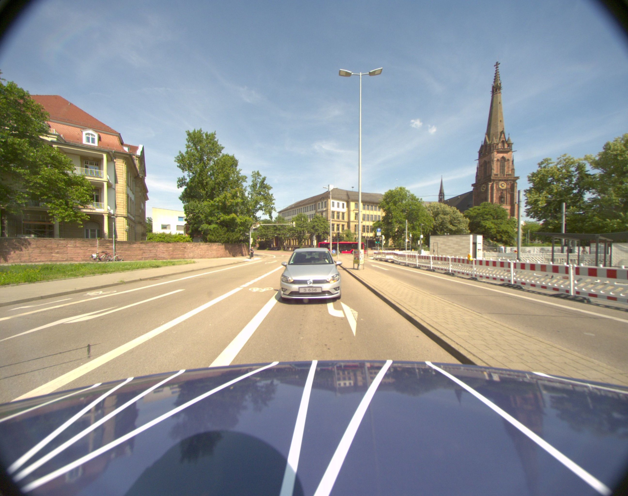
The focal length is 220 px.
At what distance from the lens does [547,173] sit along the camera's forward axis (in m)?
43.8

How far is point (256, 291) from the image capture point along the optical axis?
28.8 feet

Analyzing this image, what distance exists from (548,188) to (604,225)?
10820mm

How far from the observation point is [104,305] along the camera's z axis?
6907 millimetres

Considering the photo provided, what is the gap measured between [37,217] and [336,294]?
4266 cm

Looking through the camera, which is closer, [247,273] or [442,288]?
[442,288]

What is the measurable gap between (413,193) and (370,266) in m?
58.6

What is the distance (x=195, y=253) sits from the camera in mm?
29696

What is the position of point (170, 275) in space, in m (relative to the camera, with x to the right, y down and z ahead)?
(-9.13, 1.55, 13.93)

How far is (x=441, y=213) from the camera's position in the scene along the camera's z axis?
67.3 metres

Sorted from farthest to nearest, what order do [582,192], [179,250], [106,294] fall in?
[582,192] → [179,250] → [106,294]

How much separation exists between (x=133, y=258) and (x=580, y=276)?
109ft

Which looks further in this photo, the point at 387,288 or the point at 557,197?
the point at 557,197

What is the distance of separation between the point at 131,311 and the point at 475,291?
1165cm

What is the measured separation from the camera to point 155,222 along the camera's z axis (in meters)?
77.1

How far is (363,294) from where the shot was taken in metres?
7.72

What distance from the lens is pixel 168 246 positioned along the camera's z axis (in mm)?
26948

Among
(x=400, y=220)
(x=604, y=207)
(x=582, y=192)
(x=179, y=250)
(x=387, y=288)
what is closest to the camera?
(x=387, y=288)

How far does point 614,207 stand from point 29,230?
291 feet

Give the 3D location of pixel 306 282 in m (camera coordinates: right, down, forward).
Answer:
(-0.24, 0.85, 5.84)

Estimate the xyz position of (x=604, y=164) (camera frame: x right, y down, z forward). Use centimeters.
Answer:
(4890, -1452, 3733)

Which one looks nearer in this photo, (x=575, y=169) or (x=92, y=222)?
(x=92, y=222)

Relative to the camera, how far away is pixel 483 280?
35.3 feet
